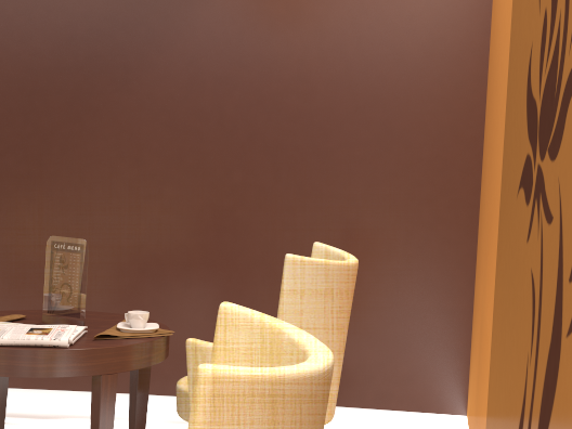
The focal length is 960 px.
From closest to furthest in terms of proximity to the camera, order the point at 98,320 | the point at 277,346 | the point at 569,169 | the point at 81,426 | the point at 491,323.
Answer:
the point at 569,169 → the point at 277,346 → the point at 491,323 → the point at 98,320 → the point at 81,426

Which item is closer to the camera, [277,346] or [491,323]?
[277,346]

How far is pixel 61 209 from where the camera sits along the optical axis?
5137mm

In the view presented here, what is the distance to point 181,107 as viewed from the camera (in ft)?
16.7

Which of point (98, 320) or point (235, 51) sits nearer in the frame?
point (98, 320)

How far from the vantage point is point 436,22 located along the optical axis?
4902 mm

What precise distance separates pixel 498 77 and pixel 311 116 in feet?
4.34

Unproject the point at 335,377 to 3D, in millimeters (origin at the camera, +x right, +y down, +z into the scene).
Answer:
(191, 626, 3711)

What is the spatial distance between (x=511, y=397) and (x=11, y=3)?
3.63 m

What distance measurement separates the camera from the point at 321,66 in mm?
4993

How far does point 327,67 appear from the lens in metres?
4.99

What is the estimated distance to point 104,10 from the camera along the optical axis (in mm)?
5084

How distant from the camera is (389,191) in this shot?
196 inches

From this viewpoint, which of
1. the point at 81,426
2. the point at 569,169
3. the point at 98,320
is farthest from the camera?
the point at 81,426

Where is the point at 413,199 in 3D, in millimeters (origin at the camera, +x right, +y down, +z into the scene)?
(661, -76, 4952)

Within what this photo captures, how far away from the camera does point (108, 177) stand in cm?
512

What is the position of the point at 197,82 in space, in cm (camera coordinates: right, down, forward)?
(-46, -69, 507)

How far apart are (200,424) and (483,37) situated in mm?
3818

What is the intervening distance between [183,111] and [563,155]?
3523 millimetres

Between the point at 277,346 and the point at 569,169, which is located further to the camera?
the point at 277,346

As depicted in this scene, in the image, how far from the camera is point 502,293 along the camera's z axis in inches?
120

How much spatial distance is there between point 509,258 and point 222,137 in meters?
2.50

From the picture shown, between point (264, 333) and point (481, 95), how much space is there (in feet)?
10.4
